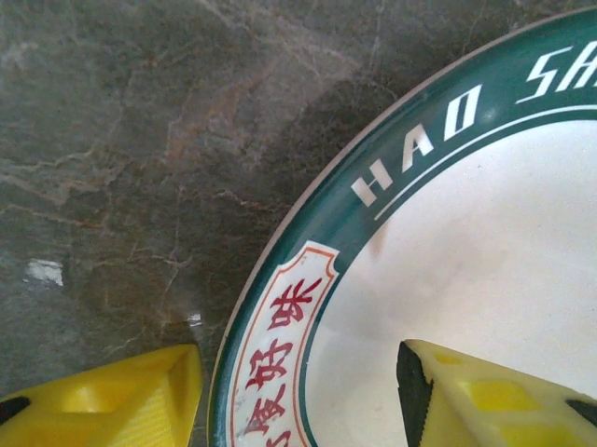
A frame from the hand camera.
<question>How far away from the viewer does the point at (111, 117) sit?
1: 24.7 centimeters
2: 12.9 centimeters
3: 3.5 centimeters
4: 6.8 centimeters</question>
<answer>4</answer>
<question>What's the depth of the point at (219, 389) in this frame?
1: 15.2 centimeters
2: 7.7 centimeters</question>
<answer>2</answer>
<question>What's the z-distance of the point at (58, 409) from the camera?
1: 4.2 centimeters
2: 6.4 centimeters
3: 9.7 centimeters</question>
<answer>2</answer>
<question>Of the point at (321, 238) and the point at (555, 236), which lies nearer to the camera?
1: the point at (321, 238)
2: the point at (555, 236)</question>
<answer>1</answer>
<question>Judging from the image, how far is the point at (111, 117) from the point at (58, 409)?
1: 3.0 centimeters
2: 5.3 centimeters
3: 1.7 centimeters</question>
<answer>2</answer>
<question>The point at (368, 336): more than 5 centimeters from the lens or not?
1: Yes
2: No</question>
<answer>1</answer>
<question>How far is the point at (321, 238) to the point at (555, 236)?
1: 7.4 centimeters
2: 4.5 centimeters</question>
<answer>1</answer>
